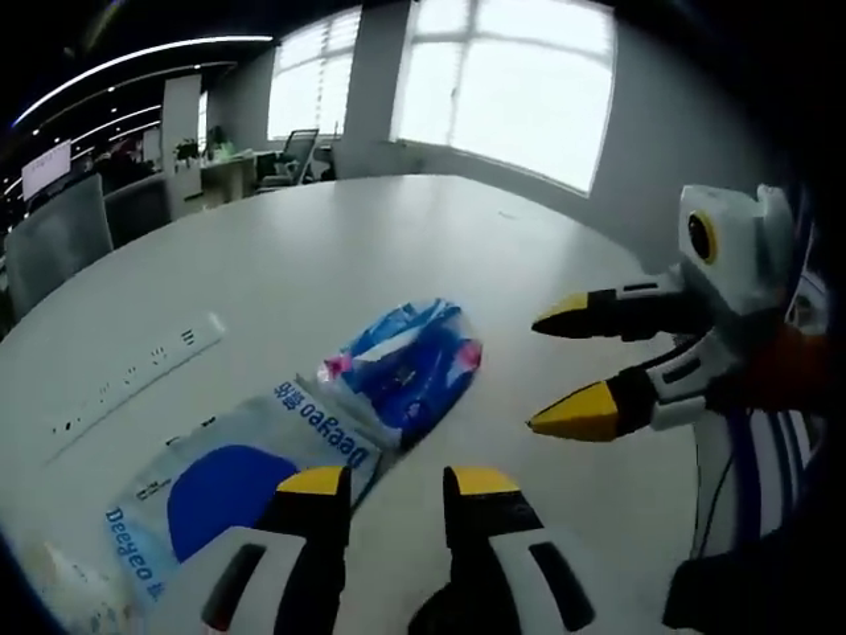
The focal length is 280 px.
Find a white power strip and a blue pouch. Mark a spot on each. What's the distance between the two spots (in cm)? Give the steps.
White power strip: at (175, 343), depth ≈ 23.9 cm
Blue pouch: at (413, 363), depth ≈ 22.5 cm
Gap in the image plane ≈ 27.2 cm
Depth gap = 23.9 - 22.5 = 1.4 cm
Total distance = √(gap in the image plane² + depth gap²) = √(27.2² + 1.4²) = 27.2 cm
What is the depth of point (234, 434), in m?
0.171
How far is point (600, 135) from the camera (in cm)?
121.0
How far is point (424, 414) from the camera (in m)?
0.203
